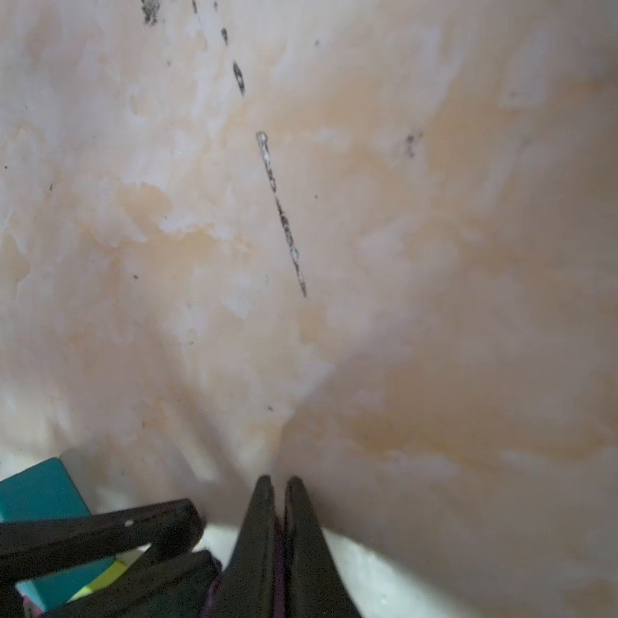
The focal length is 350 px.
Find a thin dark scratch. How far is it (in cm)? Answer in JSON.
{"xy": [262, 136], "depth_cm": 9.3}
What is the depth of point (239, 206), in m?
0.100
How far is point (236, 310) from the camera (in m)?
0.105
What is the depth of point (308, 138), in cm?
8.6
